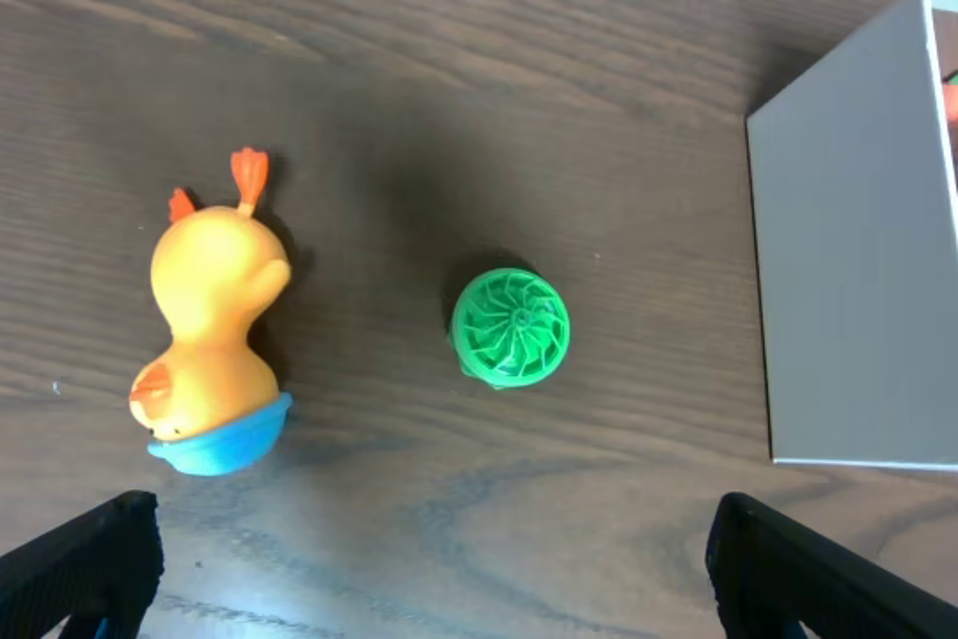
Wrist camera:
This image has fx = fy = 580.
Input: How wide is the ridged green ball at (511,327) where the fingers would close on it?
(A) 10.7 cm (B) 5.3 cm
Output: B
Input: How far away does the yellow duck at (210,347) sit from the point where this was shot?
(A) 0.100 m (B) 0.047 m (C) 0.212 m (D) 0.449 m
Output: C
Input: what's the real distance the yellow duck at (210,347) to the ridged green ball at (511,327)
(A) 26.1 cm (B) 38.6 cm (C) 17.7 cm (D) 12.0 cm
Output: D
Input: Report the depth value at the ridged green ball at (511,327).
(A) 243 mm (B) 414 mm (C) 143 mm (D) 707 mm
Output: A
